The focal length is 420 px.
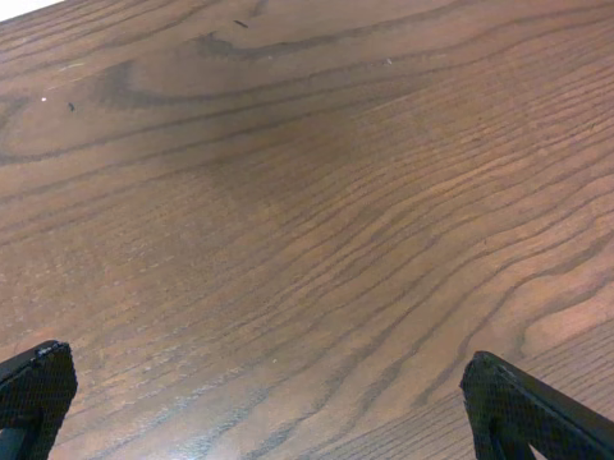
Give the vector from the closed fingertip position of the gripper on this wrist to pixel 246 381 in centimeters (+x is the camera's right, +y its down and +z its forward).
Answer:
(-2.8, 5.8, 15.7)

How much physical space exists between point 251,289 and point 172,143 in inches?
4.37

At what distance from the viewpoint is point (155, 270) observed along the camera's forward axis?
255 millimetres

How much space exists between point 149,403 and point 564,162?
0.319 metres

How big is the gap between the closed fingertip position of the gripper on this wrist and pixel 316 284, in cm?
17.4

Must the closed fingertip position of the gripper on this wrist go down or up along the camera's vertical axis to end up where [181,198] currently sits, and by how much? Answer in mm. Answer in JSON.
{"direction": "up", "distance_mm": 55}

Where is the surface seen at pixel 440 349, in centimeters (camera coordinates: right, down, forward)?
(8.3, 7.5, 27.1)

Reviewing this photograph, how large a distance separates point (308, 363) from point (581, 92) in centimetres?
27.5

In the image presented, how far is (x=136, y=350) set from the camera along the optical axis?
0.245 meters

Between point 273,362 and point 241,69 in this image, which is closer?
point 273,362

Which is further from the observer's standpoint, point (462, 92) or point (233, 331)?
point (462, 92)

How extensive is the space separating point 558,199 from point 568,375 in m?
0.115

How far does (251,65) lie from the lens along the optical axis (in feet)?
0.948

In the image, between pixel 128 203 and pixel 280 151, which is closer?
pixel 128 203

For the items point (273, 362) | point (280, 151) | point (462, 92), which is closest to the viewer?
point (273, 362)

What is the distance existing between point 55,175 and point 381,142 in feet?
0.722

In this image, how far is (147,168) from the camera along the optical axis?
0.266m

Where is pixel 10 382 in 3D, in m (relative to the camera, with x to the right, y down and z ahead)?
(-0.056, 0.029, 0.073)

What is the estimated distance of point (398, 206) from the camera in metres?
0.284

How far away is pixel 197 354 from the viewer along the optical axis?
9.84 inches

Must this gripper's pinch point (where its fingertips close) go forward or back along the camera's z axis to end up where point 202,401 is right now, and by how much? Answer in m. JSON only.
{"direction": "forward", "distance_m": 0.151}

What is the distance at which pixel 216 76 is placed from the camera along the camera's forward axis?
284 millimetres

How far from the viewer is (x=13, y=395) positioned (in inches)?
2.83

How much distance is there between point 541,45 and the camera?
32.2cm

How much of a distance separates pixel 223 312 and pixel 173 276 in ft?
0.128

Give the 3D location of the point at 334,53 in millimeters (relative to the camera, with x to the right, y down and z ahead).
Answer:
(19, -127, 299)

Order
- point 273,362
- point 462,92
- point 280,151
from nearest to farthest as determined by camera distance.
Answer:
point 273,362, point 280,151, point 462,92
